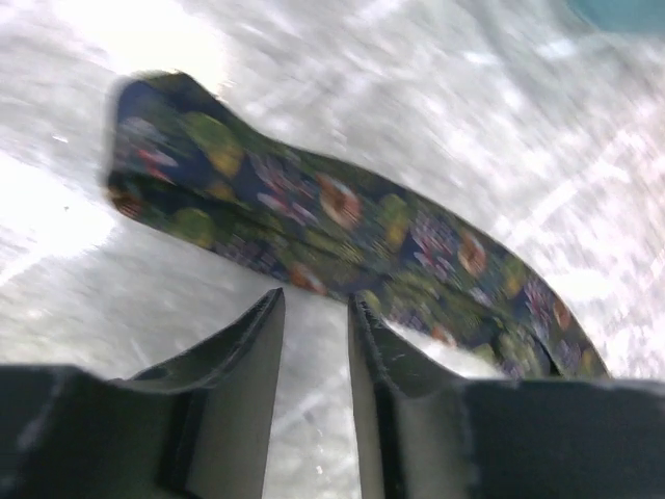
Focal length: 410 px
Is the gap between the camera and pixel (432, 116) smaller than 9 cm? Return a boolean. false
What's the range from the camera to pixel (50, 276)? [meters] Estimated at 0.151 m.
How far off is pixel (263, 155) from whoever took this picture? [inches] The depth is 6.2 in.
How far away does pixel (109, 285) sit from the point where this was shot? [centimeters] Estimated at 15.9 cm.
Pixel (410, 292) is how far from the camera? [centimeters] The depth is 20.9 cm.
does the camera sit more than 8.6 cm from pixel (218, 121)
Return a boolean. true
